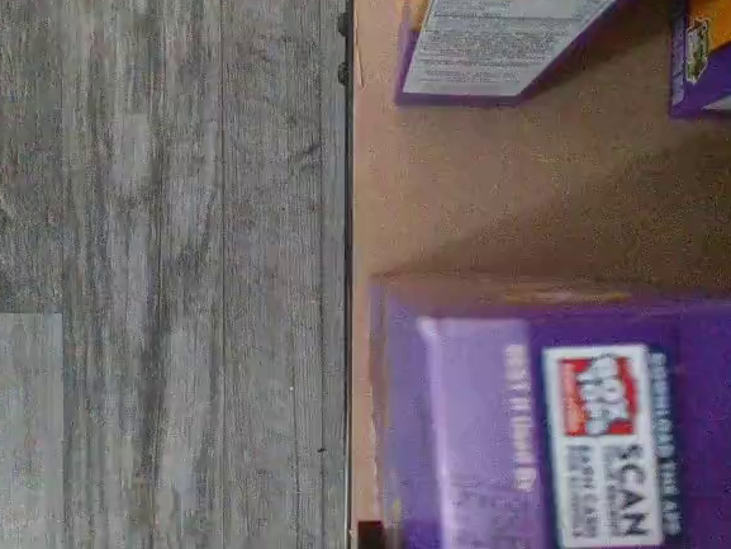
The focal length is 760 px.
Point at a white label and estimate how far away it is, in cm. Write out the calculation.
Pixel: (597, 384)
Endpoints: (553, 451), (654, 442)
Size in the image = √((654 - 553)² + (451 - 442)²) = 101 px
Actual size ≈ 1.2 cm
Depth = focal length × actual size / size in the image = 760 × 1.2 / 101 = 9.0 cm
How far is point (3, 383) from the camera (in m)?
0.37
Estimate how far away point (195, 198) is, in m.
0.37
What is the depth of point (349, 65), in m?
0.31
